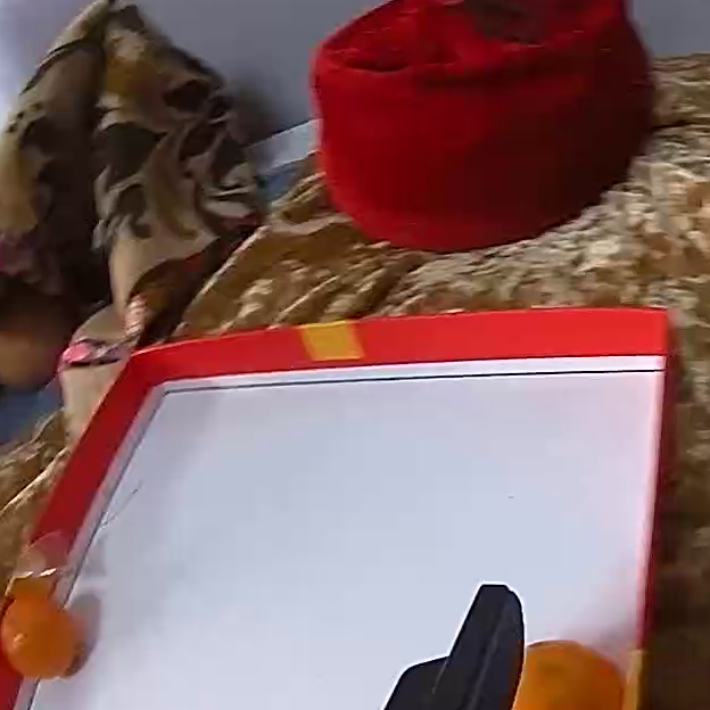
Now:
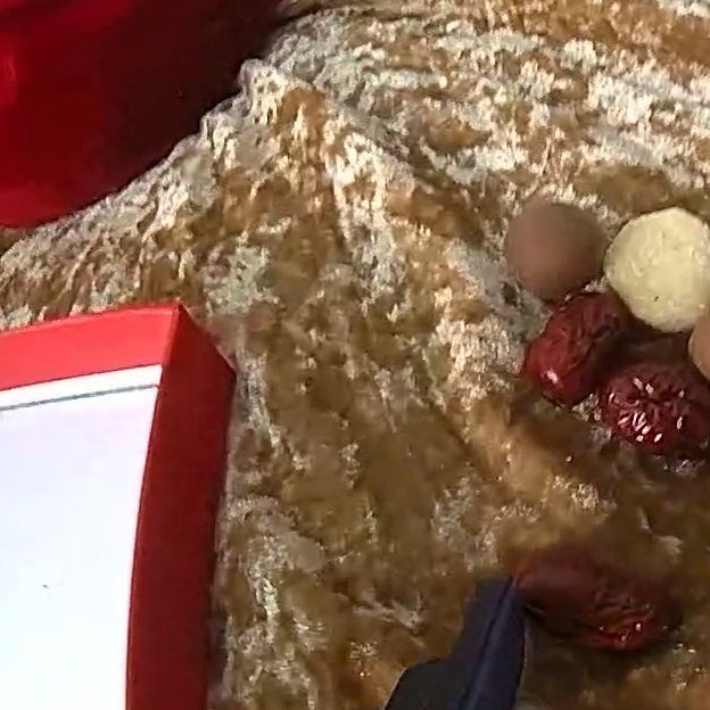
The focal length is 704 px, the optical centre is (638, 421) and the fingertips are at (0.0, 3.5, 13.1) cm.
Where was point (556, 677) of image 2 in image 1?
out of view
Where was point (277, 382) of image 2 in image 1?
out of view
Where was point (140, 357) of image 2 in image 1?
[633, 348]
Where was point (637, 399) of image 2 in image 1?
out of view
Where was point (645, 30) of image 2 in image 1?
out of view
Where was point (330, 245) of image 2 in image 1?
out of view
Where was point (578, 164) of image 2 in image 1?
out of view
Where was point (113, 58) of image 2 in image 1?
[556, 133]
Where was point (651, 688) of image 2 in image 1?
out of view
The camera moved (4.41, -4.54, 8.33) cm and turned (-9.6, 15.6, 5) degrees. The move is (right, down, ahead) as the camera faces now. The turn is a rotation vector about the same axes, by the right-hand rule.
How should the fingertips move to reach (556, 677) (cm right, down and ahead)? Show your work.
Match in image 1: out of view, so can't triangulate
Estimated depth ~ 12.7 cm
Right of the camera ~ -1.6 cm
Down from the camera ~ 4.9 cm
Offset = (right, down, depth) - fingertips = (-1.6, 4.9, 12.7) - (0.0, 3.5, 13.1) = (-1.6, 1.4, -0.4) cm
Between the fingers? maybe
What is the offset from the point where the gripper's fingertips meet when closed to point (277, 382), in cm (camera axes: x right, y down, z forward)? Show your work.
Match in image 1: out of view, so can't triangulate
Estimated depth ~ 14.9 cm
Right of the camera ~ -8.5 cm
Down from the camera ~ -0.9 cm
Offset = (right, down, depth) - fingertips = (-8.5, -0.9, 14.9) - (0.0, 3.5, 13.1) = (-8.5, -4.4, 1.8) cm
Between the fingers? no
